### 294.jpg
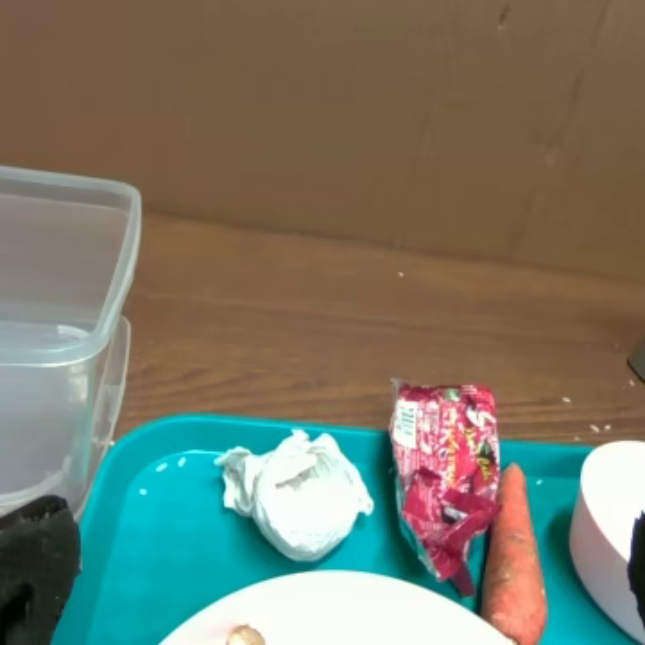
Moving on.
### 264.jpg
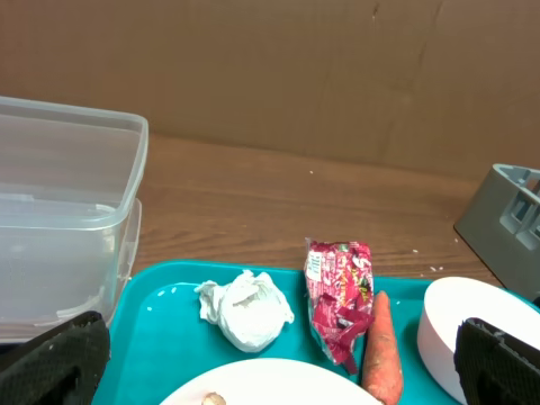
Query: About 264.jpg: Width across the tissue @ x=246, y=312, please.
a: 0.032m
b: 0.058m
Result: b
